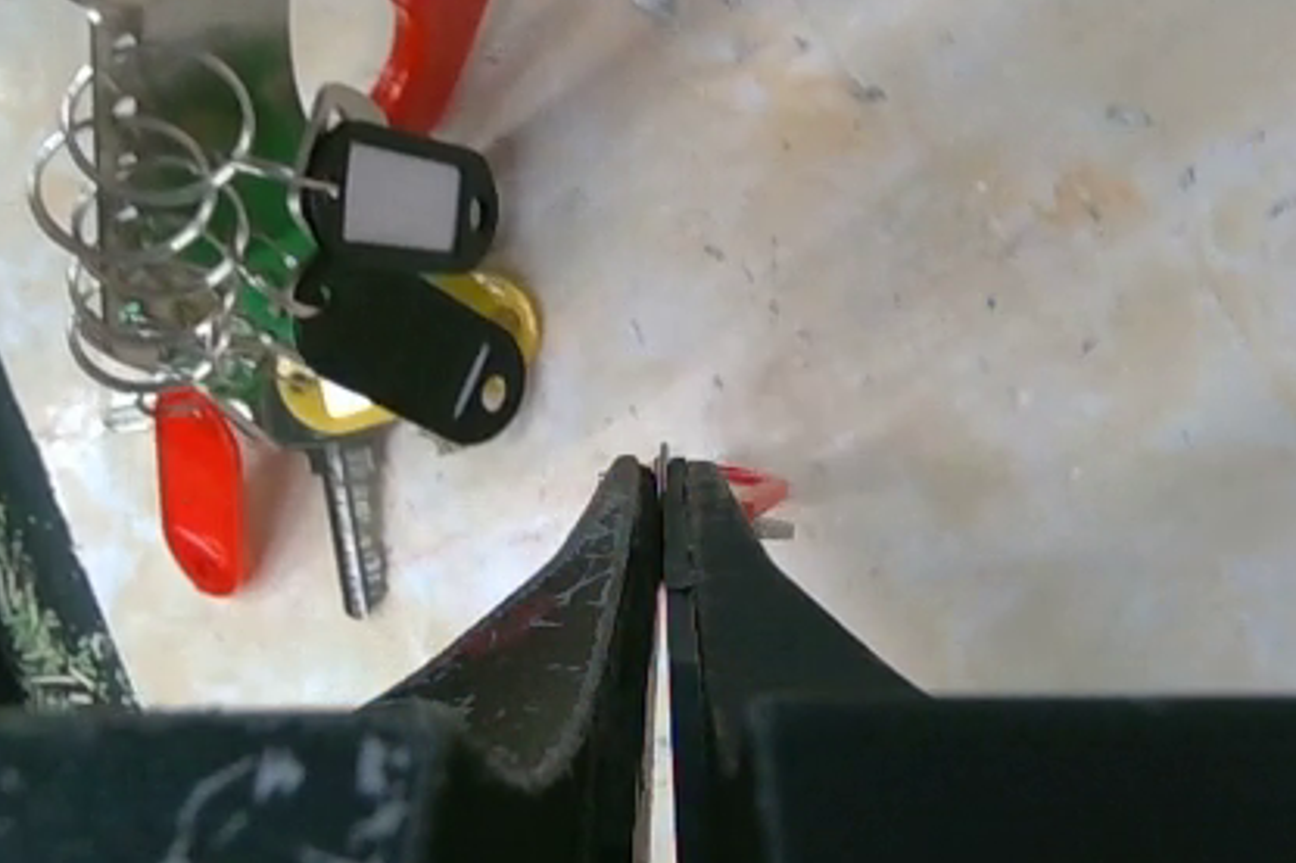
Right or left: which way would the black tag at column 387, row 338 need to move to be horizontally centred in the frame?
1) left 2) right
2
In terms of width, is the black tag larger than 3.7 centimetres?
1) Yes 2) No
2
